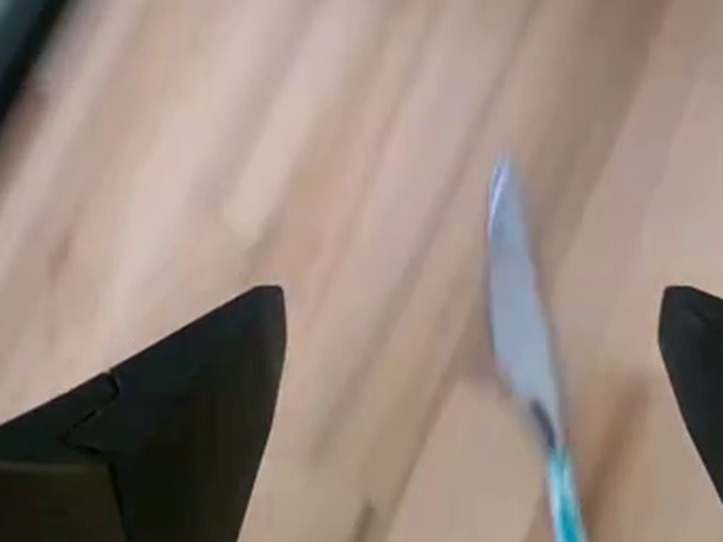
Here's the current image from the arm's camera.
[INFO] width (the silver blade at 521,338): 1.8 cm
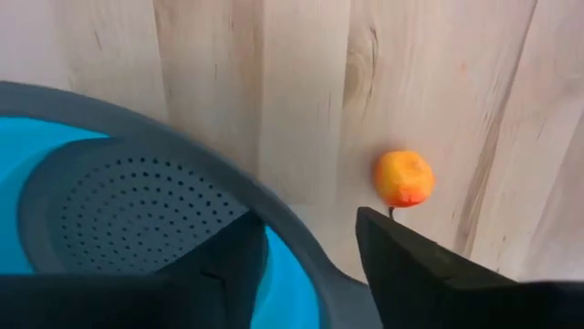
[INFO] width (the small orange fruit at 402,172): 3.0 cm
